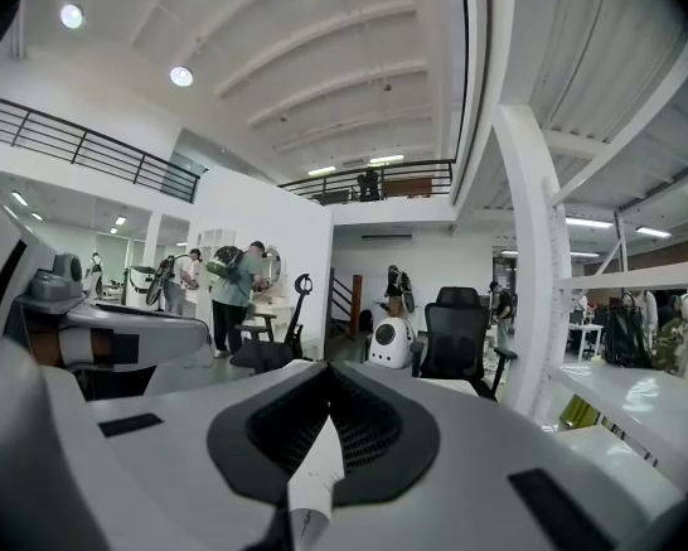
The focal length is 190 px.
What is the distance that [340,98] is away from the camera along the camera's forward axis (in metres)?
3.932

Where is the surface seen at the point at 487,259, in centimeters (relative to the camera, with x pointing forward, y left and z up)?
(370.8, -317.7, 33.9)

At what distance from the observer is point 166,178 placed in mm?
3039

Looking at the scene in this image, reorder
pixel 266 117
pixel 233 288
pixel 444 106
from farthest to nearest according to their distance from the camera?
pixel 266 117 → pixel 444 106 → pixel 233 288

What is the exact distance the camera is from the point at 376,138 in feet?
17.186

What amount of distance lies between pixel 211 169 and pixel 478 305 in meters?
5.411

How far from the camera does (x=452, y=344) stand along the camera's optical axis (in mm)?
1295

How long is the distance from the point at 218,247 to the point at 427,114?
6.057m

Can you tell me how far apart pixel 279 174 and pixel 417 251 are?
561.5 centimetres

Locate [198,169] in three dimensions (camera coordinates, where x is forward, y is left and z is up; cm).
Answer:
(480.3, 480.8, 351.4)

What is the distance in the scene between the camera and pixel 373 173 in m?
3.775

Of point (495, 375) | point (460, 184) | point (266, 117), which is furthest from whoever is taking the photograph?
point (266, 117)

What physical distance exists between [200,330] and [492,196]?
11.239 feet

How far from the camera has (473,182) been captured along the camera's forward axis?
5.982ft

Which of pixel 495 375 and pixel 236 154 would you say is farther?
pixel 236 154

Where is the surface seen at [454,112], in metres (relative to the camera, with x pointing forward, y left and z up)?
(3.111, -2.507, 3.557)

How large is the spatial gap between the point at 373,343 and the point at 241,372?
1.596 m

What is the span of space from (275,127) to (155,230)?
4587 mm

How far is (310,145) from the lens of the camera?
18.569 ft

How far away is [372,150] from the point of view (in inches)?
230.07

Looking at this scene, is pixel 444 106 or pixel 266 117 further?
pixel 266 117

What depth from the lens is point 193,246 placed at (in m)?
3.261

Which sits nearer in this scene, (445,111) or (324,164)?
(445,111)
